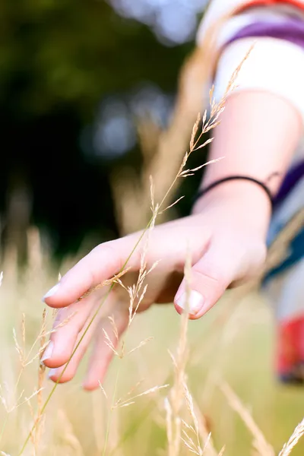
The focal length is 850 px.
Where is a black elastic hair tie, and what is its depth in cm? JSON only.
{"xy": [230, 178], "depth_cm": 64.4}
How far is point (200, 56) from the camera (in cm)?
73.6
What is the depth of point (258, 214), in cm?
62.4
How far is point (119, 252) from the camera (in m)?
0.545
